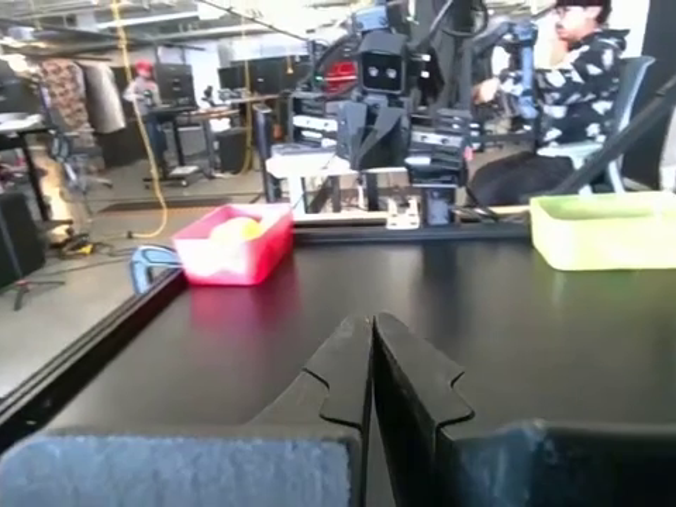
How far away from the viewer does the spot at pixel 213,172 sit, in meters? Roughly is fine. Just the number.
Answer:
4.95
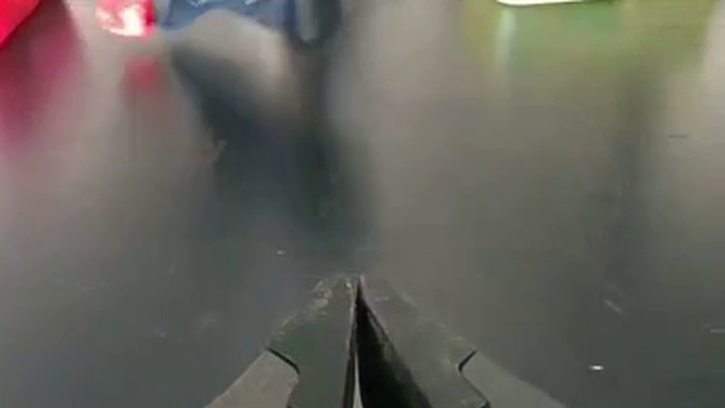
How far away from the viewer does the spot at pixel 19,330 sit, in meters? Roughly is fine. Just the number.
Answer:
0.22
